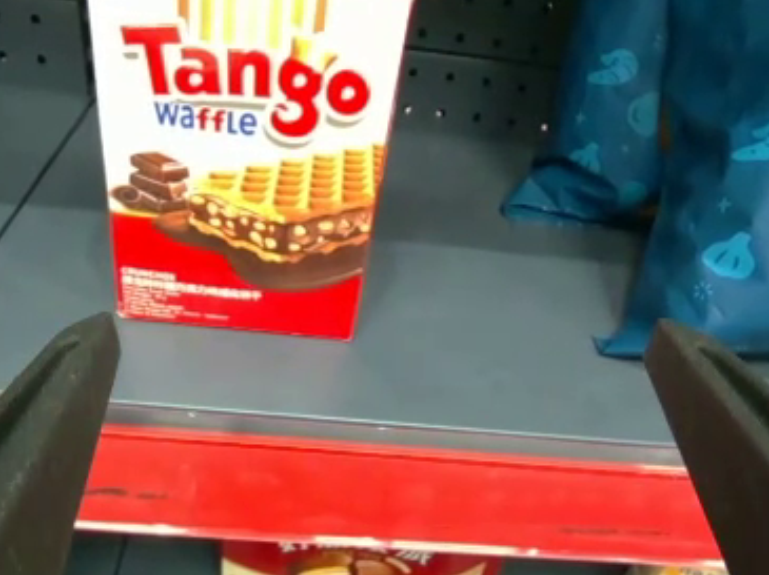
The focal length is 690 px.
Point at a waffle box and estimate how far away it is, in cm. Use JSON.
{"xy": [245, 66], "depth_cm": 24.2}
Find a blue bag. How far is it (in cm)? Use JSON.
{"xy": [590, 182], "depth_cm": 40.4}
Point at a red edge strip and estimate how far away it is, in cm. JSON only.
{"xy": [184, 483], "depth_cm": 27.4}
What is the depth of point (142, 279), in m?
0.308
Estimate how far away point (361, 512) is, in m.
0.284
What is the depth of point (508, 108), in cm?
51.0
